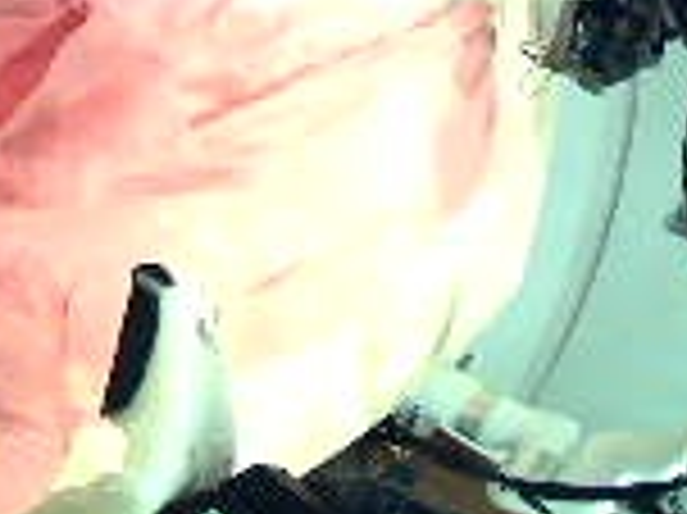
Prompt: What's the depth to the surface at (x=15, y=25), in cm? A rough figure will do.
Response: 7 centimeters

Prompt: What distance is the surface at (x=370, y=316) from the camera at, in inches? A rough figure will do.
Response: 15 inches

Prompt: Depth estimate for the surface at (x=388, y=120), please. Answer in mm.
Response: 257 millimeters

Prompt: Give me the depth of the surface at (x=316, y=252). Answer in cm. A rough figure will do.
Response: 23 centimeters

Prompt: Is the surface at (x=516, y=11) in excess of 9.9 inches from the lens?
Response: Yes

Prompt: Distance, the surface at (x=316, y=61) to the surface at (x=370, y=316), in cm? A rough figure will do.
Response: 27 centimeters

